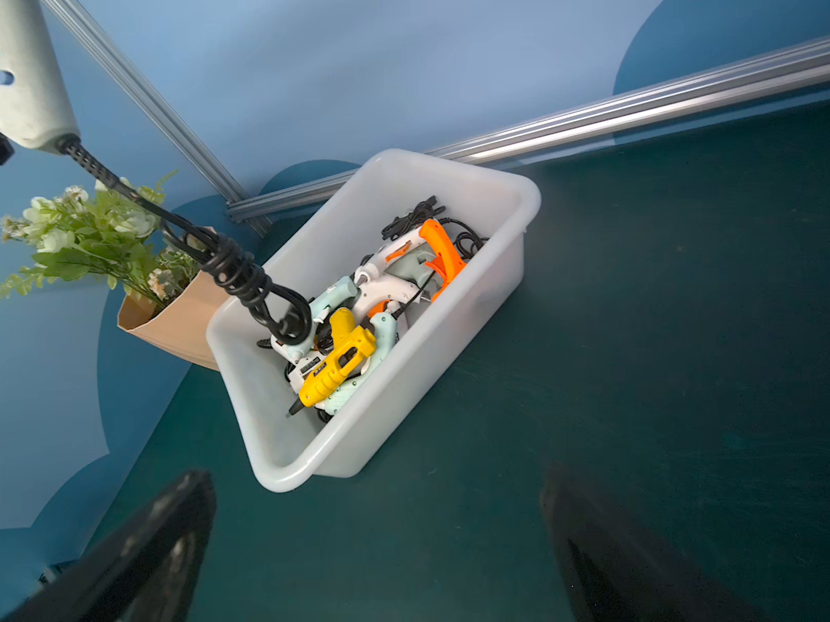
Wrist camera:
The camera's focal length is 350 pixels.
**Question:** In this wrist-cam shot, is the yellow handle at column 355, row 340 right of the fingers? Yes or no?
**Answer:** no

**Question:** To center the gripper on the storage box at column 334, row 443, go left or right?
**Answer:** left

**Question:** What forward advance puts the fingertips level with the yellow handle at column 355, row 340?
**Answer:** That'd be 0.290 meters.

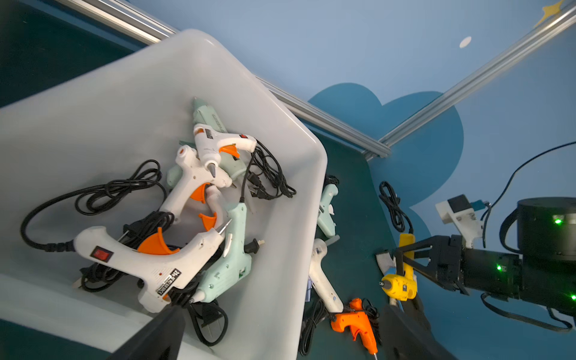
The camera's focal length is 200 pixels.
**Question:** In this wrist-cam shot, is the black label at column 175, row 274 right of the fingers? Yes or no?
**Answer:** no

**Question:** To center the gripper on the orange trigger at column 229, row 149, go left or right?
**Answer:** left

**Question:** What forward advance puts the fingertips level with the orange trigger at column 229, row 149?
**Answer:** That'd be 0.262 meters.

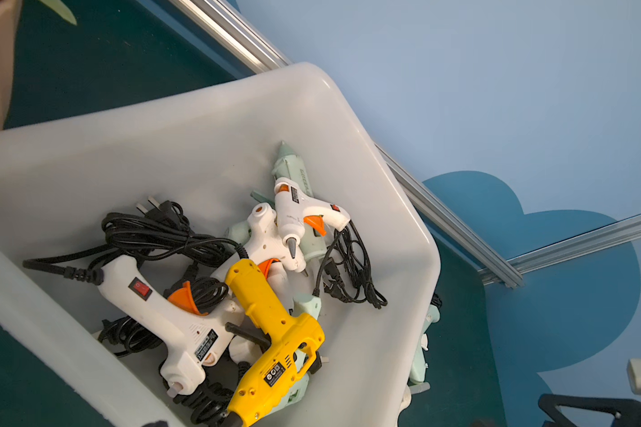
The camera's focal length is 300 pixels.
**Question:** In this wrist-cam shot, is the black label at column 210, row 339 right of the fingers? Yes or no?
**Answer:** no

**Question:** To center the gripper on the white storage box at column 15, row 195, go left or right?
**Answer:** left

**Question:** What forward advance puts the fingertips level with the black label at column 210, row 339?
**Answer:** That'd be 0.130 meters.

